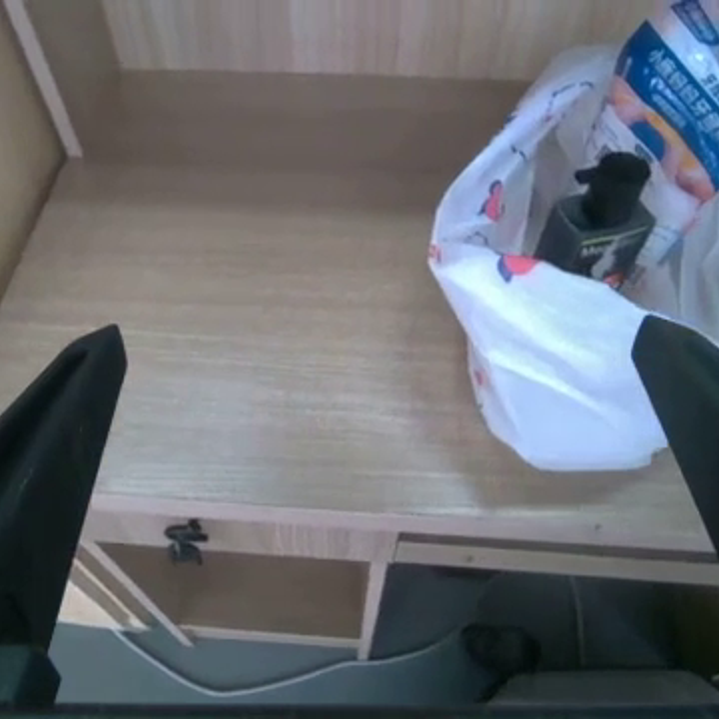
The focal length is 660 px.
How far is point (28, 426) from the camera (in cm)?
10.1
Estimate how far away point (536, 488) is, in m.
0.41
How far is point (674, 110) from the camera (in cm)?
42.3
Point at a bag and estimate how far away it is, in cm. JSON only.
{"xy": [548, 320], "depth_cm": 36.4}
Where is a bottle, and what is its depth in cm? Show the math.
Location: (602, 220)
Edges: (566, 197), (645, 236)
Span in the image = sqrt((645 - 566)**2 + (236 - 197)**2) = 88 px
Real span ~ 5.5 cm
Depth = focal length * real span / span in the image = 660 * 5.5 / 88 = 41.2 cm
